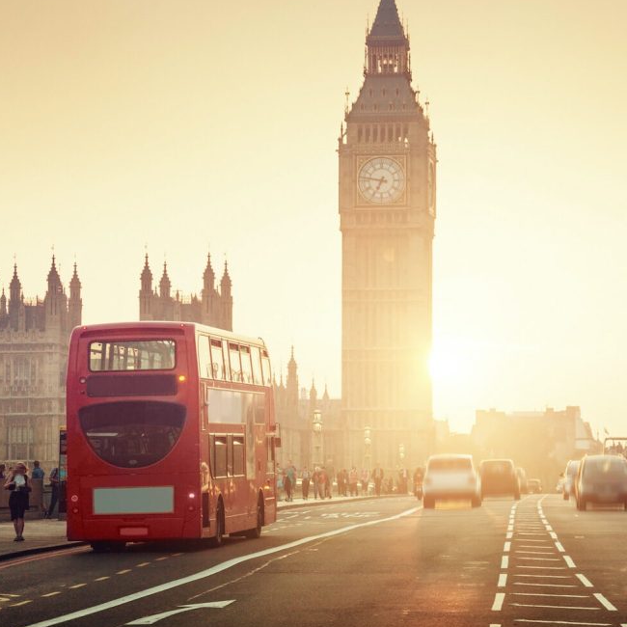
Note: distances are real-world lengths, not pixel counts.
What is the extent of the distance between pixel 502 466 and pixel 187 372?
42074mm

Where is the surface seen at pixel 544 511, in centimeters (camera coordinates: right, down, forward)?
(733, 629, 4641)

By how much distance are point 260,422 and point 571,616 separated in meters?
16.8

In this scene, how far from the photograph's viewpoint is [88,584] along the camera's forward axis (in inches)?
791

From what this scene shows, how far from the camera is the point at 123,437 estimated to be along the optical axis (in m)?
26.4

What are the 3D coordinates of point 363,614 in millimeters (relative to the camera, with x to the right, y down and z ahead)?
(535, 3247, 15795)

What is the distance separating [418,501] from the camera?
6685 cm

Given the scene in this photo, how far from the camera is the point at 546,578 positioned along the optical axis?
66.6ft

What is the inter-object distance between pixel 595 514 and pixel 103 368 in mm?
20789

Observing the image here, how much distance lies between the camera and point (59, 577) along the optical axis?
21423 mm

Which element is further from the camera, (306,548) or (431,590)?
(306,548)

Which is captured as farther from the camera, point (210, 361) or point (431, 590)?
point (210, 361)

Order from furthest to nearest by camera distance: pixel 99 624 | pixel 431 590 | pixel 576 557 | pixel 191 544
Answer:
pixel 191 544, pixel 576 557, pixel 431 590, pixel 99 624

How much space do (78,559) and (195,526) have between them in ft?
7.18

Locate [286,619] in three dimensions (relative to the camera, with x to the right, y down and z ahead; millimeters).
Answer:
(-278, 3209, 15376)

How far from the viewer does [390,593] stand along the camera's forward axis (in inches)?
712

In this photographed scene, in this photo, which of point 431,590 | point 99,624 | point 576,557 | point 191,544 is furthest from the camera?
point 191,544

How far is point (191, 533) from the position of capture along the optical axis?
26.4m

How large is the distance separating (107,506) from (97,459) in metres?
0.88

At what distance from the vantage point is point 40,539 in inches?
1221

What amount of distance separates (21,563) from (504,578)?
8596 millimetres

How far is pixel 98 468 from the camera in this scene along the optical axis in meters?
26.6

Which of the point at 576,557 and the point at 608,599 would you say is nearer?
the point at 608,599
